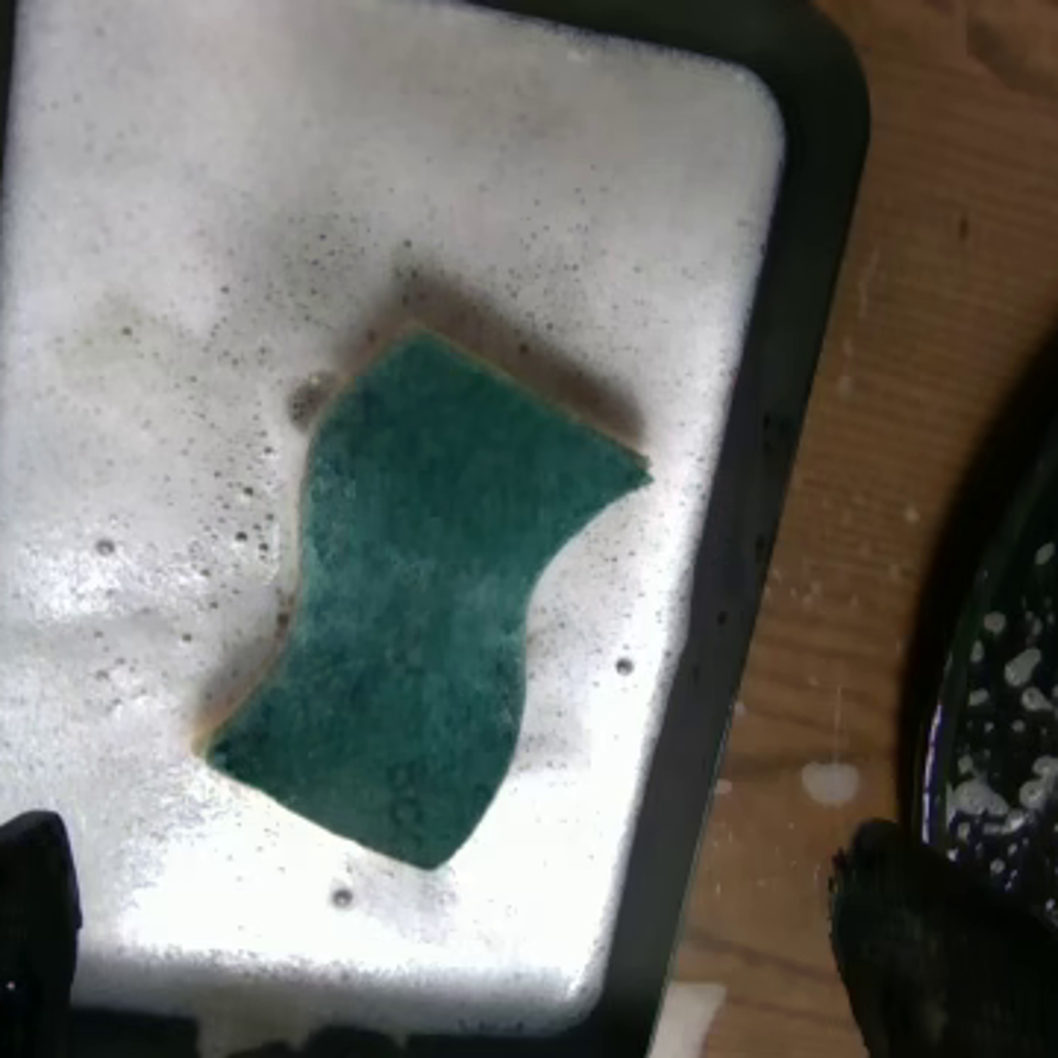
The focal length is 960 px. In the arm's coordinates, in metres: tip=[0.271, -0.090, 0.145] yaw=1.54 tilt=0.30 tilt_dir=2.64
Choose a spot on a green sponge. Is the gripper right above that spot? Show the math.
Green sponge: at (424, 589)
Where the gripper would land: (375, 569)
Error right in the picture ≈ 0.011 m
Error up in the picture ≈ -0.005 m
Picture right, in the arm's axes = (cos(yaw), sin(yaw)) = (cos(1.54), sin(1.54)) = (0.031, 1.000)
Picture up, in the arm's axes = (-sin(yaw), cos(yaw)) = (-1.000, 0.031)
Move = error right * picture right + error up * picture up = 0.011 * (0.031, 1.000) + (-0.005) * (-1.000, 0.031) = (0.005, 0.011) m
Goal = tip + move = (0.271, -0.090) + (0.005, 0.011) = (0.276, -0.079) m
Distance to move = sqrt(0.005^2 + 0.011^2) = 0.012 m
Lined up (within 0.02 m)? 0.012 < 0.02, so yes
